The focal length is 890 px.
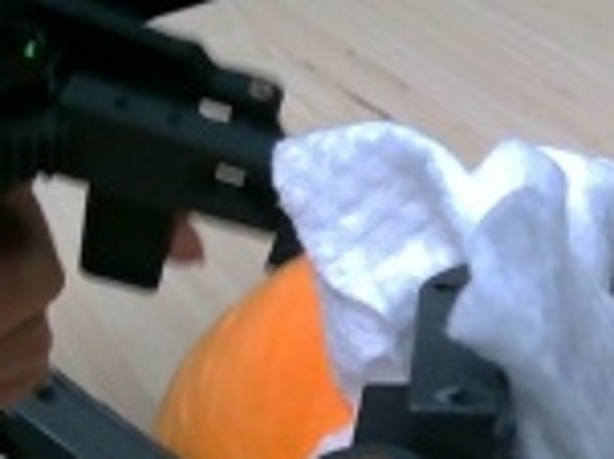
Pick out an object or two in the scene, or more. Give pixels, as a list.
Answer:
- toy (246,375)
- crumpled white wipe (489,245)

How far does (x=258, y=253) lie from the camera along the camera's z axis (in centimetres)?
35.2

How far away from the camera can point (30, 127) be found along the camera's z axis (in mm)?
179

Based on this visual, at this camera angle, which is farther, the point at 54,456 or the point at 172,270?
the point at 172,270

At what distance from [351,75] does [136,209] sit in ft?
0.932

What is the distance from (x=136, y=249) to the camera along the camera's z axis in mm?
201

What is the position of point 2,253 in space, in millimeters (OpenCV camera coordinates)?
(-62, 5, 195)

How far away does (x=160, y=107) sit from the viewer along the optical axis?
18.9cm

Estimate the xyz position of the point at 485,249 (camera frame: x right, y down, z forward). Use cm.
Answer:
(1.8, 0.2, 8.5)

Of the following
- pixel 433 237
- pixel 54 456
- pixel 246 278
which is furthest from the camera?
pixel 246 278

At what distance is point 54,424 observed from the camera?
0.422ft

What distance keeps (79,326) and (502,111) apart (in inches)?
8.32

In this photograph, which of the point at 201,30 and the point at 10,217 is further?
the point at 201,30

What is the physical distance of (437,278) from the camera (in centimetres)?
9.4

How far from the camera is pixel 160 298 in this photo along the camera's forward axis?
339 mm

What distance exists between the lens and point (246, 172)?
0.184 metres

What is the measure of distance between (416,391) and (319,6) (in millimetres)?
488
